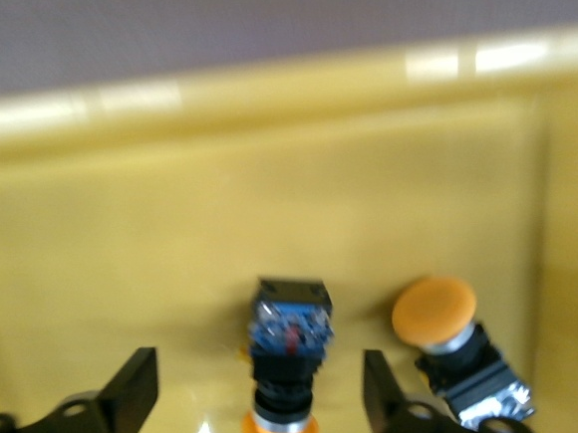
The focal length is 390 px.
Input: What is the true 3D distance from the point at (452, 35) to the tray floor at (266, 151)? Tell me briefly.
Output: The distance separating the point at (452, 35) and the tray floor at (266, 151) is roughly 0.09 metres.
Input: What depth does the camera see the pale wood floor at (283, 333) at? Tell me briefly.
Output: I'd need a view that shows the pale wood floor, and this one doesn't.
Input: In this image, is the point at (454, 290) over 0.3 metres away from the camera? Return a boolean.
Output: false
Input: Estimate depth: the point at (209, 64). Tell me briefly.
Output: The range from the camera to the point at (209, 64) is 0.16 metres.
